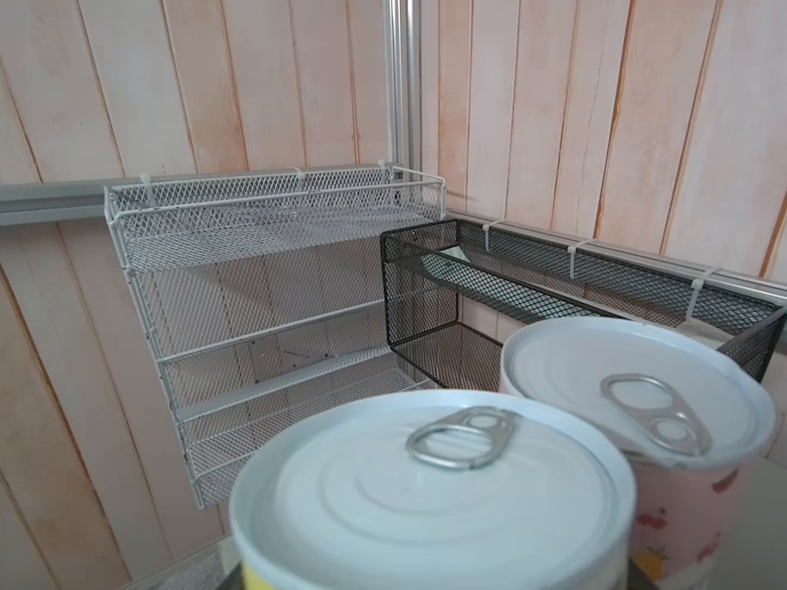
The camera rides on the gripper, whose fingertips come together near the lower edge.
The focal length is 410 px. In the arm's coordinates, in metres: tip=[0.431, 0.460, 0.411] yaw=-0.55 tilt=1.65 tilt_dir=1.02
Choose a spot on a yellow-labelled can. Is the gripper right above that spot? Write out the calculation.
Yellow-labelled can: at (435, 540)
Going straight down, the gripper lands at: (422, 559)
Offset right in the picture ≈ 0.003 m
Offset up in the picture ≈ -0.018 m, ignoring height (the point only appears above the landing spot because of the viewpoint)
Picture right, in the arm's axes = (cos(yaw), sin(yaw)) = (cos(-0.55), sin(-0.55)) = (0.853, -0.523)
Picture up, in the arm's axes = (-sin(yaw), cos(yaw)) = (0.523, 0.853)
Move = offset right × picture right + offset up × picture up = 0.003 × (0.853, -0.523) + (-0.018) × (0.523, 0.853) = (-0.007, -0.017) m
Target = tip + move = (0.431, 0.460) + (-0.007, -0.017) = (0.424, 0.443) m
Length of the move = √((-0.007)² + (-0.017)²) = 0.018 m
Lined up (within 0.02 m)? 0.018 < 0.02, so yes
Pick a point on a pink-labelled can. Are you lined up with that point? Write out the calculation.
Pink-labelled can: at (638, 387)
Going straight down, the gripper lands at: (422, 559)
Offset right in the picture ≈ 0.062 m
Offset up in the picture ≈ 0.035 m
Picture right, in the arm's axes = (cos(yaw), sin(yaw)) = (cos(-0.55), sin(-0.55)) = (0.853, -0.523)
Picture up, in the arm's axes = (-sin(yaw), cos(yaw)) = (0.523, 0.853)
Move = offset right × picture right + offset up × picture up = 0.062 × (0.853, -0.523) + 0.035 × (0.523, 0.853) = (0.071, -0.003) m
Target = tip + move = (0.431, 0.460) + (0.071, -0.003) = (0.502, 0.457) m
Length of the move = √(0.071² + (-0.003)²) = 0.071 m
Lined up (within 0.02 m)? 0.071 ≥ 0.02, so no
